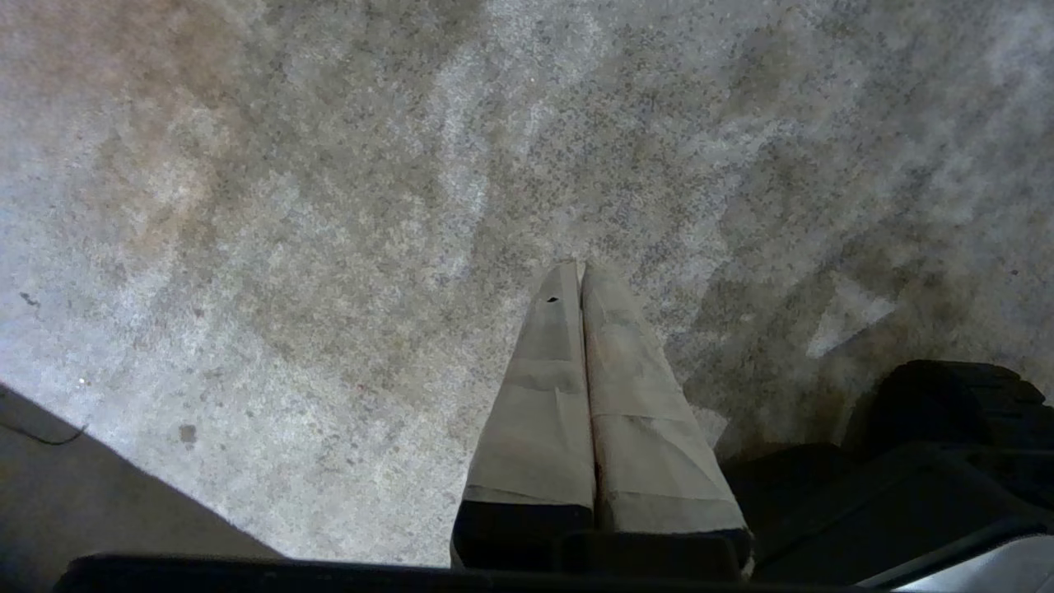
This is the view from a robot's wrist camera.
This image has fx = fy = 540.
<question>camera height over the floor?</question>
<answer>The camera is at 465 mm.</answer>
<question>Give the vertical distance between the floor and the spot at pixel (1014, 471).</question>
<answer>It's 176 mm up.</answer>
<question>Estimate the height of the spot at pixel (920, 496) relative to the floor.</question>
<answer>Its height is 206 mm.</answer>
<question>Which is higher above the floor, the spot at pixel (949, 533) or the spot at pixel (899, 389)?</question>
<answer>It's the spot at pixel (949, 533).</answer>
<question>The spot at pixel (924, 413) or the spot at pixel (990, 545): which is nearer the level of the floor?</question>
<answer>It's the spot at pixel (924, 413).</answer>
